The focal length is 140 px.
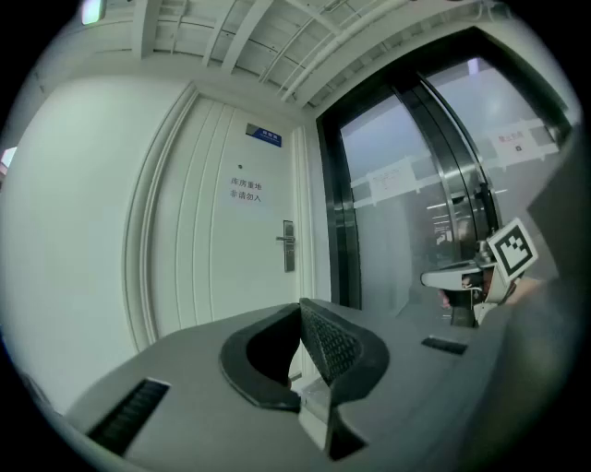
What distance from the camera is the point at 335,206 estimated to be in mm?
1106

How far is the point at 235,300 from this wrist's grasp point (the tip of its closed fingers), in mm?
693

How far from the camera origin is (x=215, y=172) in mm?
671

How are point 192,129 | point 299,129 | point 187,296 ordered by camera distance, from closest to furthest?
point 187,296
point 192,129
point 299,129

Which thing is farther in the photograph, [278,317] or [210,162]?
[210,162]

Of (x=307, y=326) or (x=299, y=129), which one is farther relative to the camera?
(x=299, y=129)

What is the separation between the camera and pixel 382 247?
888 mm

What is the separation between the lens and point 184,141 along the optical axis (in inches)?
22.26

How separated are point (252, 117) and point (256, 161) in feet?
1.42

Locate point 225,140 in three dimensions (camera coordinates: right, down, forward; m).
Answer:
(-0.455, -0.592, 0.721)

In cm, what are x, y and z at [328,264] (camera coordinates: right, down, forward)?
(23.5, 23.4, 105.4)

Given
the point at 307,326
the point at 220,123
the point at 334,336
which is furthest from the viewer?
the point at 220,123

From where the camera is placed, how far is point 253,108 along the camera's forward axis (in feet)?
2.81

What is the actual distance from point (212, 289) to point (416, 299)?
3.839 feet

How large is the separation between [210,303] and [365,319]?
0.73 m

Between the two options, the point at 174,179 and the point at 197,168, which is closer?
the point at 174,179

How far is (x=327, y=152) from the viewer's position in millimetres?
1195

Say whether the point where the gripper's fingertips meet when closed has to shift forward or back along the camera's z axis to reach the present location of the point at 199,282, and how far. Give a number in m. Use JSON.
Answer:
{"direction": "forward", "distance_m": 0.448}

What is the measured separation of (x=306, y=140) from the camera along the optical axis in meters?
1.13

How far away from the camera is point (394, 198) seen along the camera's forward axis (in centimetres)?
83.0

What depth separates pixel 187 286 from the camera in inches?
20.51

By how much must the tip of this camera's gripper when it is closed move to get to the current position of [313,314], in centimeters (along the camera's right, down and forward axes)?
(0.3, 0.2, -2.3)

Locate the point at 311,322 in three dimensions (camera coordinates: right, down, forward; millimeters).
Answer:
(10, 62, 88)

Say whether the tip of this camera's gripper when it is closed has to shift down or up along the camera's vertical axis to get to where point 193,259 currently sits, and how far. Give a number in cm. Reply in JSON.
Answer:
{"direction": "down", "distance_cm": 6.6}

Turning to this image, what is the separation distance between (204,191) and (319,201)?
0.82m

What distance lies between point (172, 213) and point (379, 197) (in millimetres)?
1267

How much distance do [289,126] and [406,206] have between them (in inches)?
45.35
